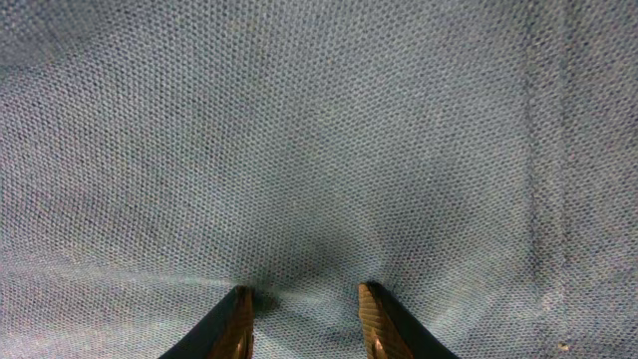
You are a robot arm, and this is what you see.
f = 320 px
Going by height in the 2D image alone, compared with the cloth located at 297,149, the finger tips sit lower.
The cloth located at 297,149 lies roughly 0.046 meters from the fingertips.
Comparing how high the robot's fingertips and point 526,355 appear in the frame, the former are higher.
